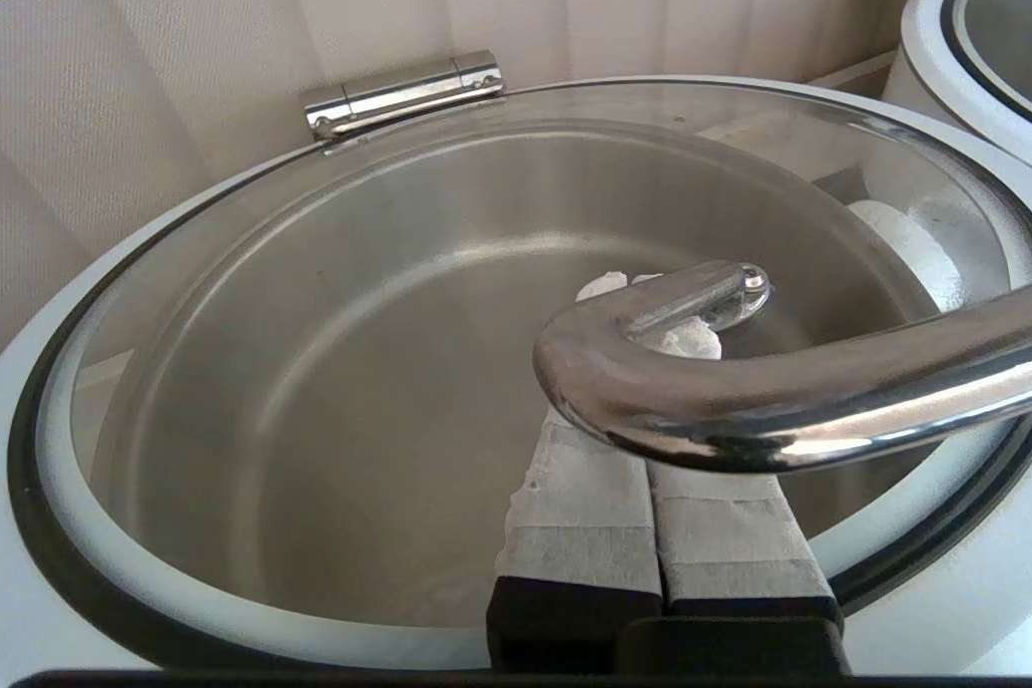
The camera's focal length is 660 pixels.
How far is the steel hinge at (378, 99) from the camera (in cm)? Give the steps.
Physical span ≈ 11.4 cm
Edge pixels: (303, 118), (500, 71)
Apparent span = √((500 - 303)² + (118 - 71)²) = 203 px
Distance from the camera = focal length × physical span / apparent span = 660 × 11.4 / 203 = 37.1 cm
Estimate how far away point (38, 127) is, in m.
0.32
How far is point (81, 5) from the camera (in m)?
0.29
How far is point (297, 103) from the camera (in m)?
0.36
